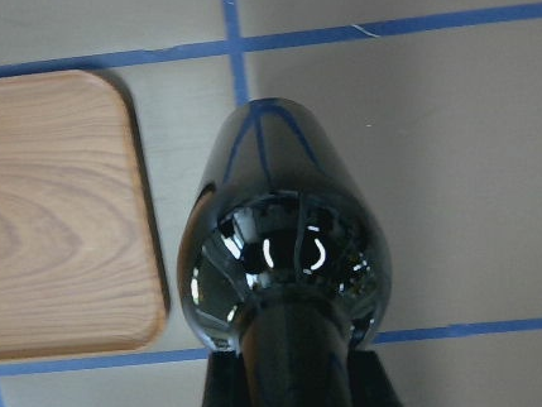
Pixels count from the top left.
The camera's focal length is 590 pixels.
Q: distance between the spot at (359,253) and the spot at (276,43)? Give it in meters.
0.252

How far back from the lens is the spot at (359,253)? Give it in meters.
0.192

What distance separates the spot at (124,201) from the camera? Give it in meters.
0.442

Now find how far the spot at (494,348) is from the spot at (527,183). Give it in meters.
0.139

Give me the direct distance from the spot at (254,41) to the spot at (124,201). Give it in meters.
0.155

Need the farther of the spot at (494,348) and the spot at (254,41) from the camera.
spot at (494,348)

